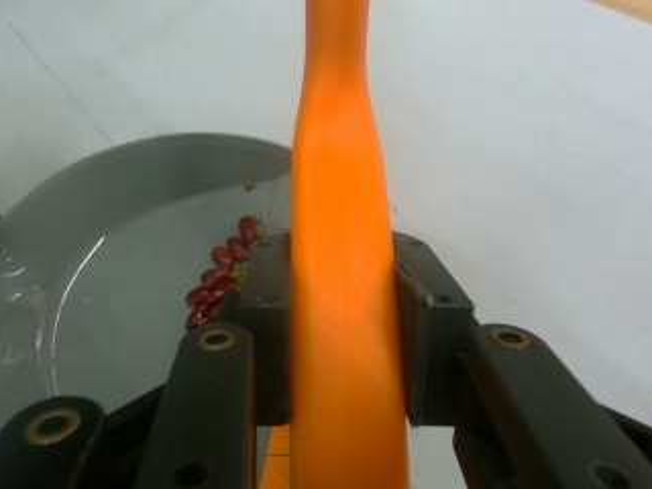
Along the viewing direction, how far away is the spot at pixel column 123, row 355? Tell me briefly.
Maybe 0.193 m.
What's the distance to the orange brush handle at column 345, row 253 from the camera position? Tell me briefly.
Approximately 0.092 m.
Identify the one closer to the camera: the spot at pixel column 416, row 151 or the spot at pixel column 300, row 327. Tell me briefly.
the spot at pixel column 300, row 327
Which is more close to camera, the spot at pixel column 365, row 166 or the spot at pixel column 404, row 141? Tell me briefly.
Should be the spot at pixel column 365, row 166.
